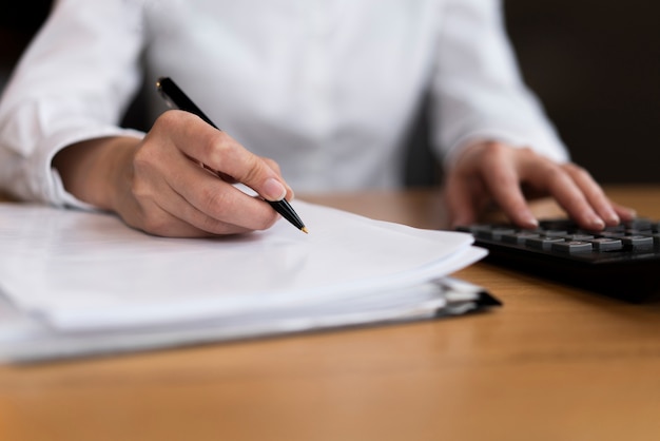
Query: The black pen at 193,109 — depth?
Result: 22.7 inches
